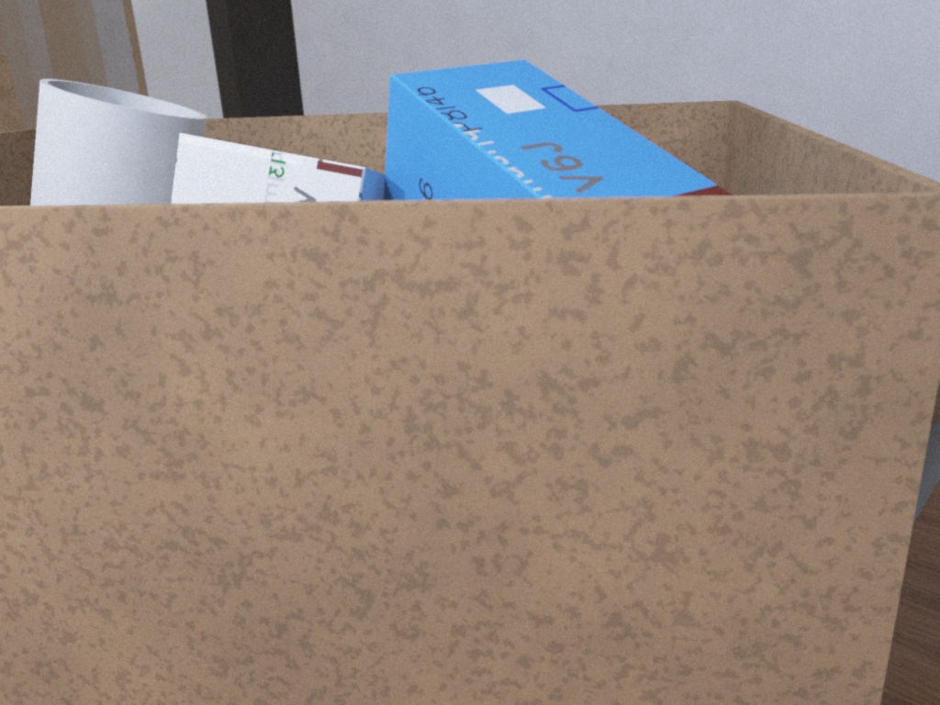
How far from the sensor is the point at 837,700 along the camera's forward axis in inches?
7.26

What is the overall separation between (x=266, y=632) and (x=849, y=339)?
160mm

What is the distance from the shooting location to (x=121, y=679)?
0.224 meters

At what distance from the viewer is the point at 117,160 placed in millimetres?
341

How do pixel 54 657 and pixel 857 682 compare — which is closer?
pixel 857 682

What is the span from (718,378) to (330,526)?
98 millimetres

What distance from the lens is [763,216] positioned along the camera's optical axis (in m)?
0.149

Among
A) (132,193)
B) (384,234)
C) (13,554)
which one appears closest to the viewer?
(384,234)

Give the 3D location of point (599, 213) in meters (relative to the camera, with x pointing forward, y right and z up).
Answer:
(0.154, 0.026, 0.027)

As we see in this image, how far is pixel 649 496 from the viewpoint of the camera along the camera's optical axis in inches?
6.85

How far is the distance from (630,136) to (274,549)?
0.607 ft

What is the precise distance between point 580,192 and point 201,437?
133mm

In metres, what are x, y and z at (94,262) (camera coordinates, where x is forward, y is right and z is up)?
(0.177, -0.085, 0.020)

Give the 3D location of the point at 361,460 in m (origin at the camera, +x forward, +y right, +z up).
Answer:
(0.184, -0.026, -0.025)

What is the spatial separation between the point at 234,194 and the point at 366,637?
0.185 meters

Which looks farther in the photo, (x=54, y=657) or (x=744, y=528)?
(x=54, y=657)

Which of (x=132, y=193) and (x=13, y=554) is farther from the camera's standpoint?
(x=132, y=193)

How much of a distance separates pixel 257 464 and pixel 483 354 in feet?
0.209

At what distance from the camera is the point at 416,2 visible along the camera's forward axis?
1.259 meters

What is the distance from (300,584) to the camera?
20.0 centimetres

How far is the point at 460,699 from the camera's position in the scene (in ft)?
0.671

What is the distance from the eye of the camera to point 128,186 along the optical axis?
346 millimetres

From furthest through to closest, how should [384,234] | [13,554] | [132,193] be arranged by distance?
[132,193]
[13,554]
[384,234]
